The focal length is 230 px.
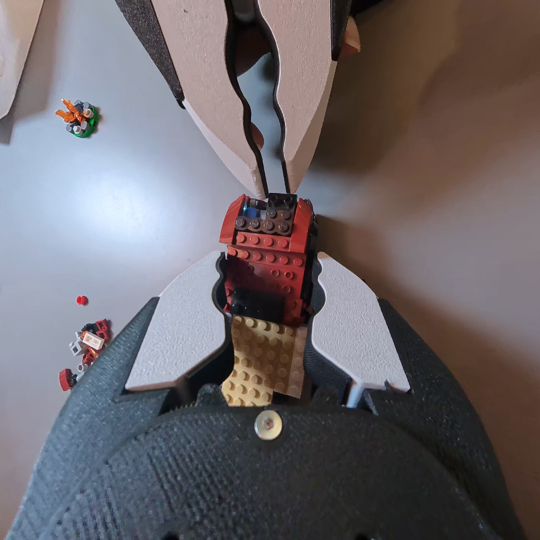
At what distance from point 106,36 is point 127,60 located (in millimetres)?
41

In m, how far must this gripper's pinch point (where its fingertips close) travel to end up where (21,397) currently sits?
0.272

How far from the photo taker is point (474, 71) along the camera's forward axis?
134 mm

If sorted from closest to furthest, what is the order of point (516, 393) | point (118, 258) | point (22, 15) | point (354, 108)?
point (516, 393)
point (354, 108)
point (118, 258)
point (22, 15)

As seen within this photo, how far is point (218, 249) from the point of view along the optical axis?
170mm

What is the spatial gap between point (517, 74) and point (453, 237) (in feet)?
0.319

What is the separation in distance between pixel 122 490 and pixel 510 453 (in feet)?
0.586

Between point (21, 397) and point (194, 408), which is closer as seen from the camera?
point (194, 408)

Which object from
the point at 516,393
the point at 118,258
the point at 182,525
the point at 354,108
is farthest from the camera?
the point at 118,258

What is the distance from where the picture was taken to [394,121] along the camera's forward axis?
14.3cm

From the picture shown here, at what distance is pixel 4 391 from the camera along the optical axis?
21.7 centimetres

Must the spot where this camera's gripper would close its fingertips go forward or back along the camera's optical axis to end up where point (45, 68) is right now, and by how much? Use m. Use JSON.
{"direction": "forward", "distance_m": 0.089}

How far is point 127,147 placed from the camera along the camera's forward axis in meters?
0.199

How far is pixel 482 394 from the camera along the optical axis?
0.402 feet

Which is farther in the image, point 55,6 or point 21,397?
point 55,6

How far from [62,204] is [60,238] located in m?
0.033

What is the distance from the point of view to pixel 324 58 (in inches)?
3.56

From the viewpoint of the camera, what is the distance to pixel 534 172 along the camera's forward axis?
0.123m

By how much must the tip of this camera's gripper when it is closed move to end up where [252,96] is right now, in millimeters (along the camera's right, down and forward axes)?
(-13, -122, 27)

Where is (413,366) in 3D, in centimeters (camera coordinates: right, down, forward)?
(4.2, 2.8, 6.7)

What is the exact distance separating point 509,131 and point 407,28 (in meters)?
0.091

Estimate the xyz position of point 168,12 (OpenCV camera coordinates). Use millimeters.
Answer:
(-38, -96, 85)

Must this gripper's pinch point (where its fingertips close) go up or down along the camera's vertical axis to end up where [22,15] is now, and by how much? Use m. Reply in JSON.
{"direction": "up", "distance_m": 0.250}

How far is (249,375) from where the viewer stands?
13.2cm

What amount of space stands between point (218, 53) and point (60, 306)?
239 mm

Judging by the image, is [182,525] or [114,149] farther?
[114,149]

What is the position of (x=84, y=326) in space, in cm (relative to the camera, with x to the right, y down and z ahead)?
(-15.4, 4.7, 18.9)
